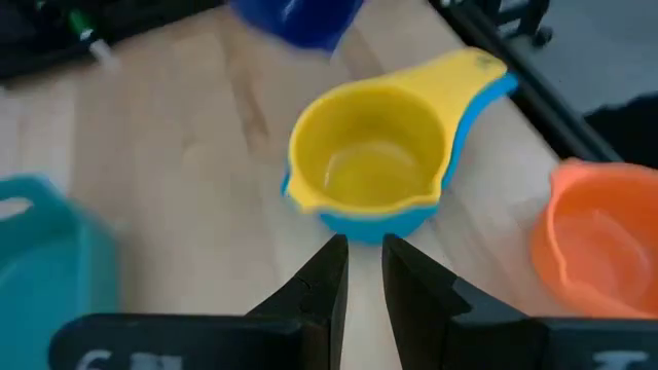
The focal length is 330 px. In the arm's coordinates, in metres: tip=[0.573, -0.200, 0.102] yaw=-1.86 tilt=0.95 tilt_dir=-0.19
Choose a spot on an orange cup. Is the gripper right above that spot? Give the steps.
Orange cup: at (594, 235)
Where the gripper would land: (373, 312)
Error right in the picture ≈ 0.123 m
Error up in the picture ≈ 0.033 m
Picture right, in the arm's axes = (cos(yaw), sin(yaw)) = (cos(-1.86), sin(-1.86)) = (-0.285, -0.958)
Picture up, in the arm's axes = (-sin(yaw), cos(yaw)) = (0.958, -0.285)
Move = error right × picture right + error up × picture up = 0.123 × (-0.285, -0.958) + 0.033 × (0.958, -0.285) = (-0.003, -0.127) m
Goal = tip + move = (0.573, -0.200) + (-0.003, -0.127) = (0.570, -0.327) m
Length of the move = √((-0.003)² + (-0.127)²) = 0.127 m
Lined up (within 0.02 m)? 0.127 ≥ 0.02, so no
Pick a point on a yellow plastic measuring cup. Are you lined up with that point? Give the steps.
Yellow plastic measuring cup: at (377, 138)
Where the gripper would land: (373, 312)
Error right in the picture ≈ 0.011 m
Error up in the picture ≈ 0.100 m
Picture right, in the arm's axes = (cos(yaw), sin(yaw)) = (cos(-1.86), sin(-1.86)) = (-0.285, -0.958)
Picture up, in the arm's axes = (-sin(yaw), cos(yaw)) = (0.958, -0.285)
Move = error right × picture right + error up × picture up = 0.011 × (-0.285, -0.958) + 0.100 × (0.958, -0.285) = (0.093, -0.039) m
Goal = tip + move = (0.573, -0.200) + (0.093, -0.039) = (0.666, -0.239) m
Length of the move = √(0.093² + (-0.039)²) = 0.101 m
Lined up (within 0.02 m)? 0.101 ≥ 0.02, so no
